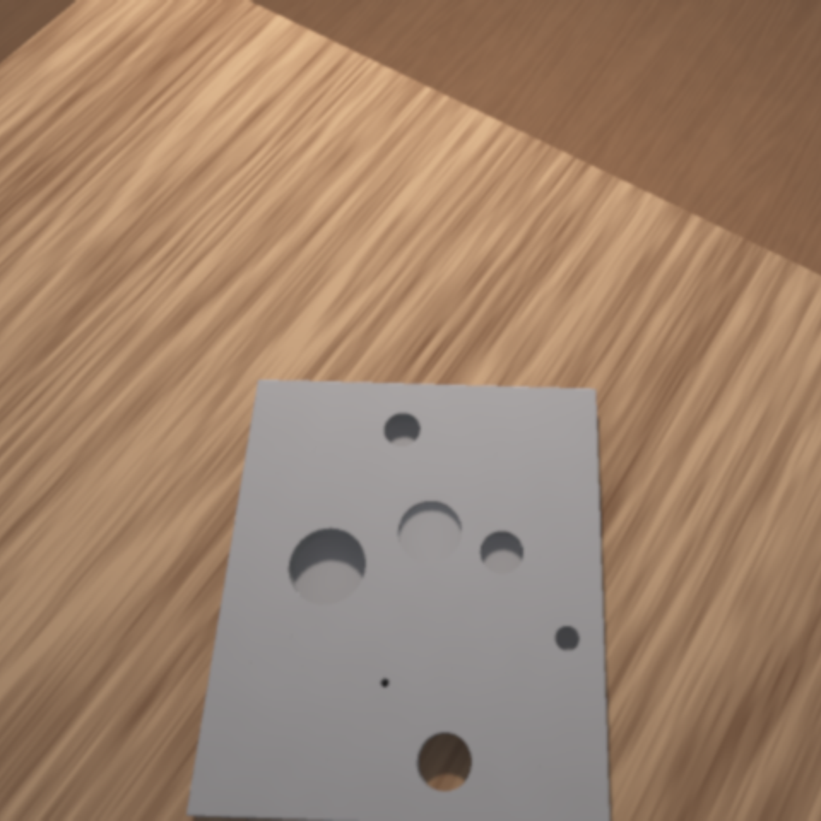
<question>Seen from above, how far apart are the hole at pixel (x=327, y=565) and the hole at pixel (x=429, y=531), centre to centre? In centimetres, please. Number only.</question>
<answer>5.5</answer>
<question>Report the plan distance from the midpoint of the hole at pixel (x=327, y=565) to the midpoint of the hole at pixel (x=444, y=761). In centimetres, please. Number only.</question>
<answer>11.0</answer>
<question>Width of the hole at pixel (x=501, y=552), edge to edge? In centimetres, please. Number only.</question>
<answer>2.2</answer>
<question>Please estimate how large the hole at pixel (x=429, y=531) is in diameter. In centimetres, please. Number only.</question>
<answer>3.3</answer>
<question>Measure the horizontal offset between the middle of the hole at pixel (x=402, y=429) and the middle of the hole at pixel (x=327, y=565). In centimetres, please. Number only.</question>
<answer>8.3</answer>
